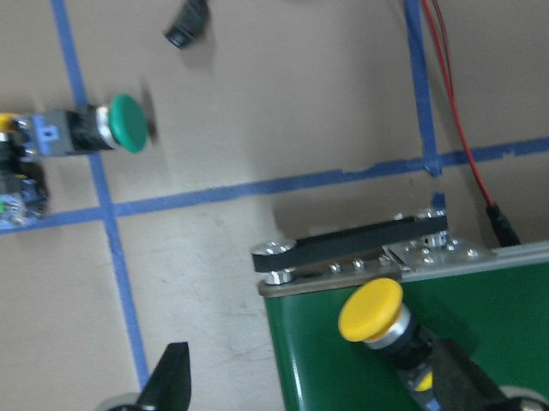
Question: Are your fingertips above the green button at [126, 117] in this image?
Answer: no

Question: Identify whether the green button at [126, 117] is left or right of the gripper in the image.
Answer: left

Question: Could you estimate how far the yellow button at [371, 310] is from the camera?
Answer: 208 mm

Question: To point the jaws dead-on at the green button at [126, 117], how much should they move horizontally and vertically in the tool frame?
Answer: 109 mm to the left, 103 mm up

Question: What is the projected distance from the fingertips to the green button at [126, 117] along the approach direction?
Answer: 105 mm

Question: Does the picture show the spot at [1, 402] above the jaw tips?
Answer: no

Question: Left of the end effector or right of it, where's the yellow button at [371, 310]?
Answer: right

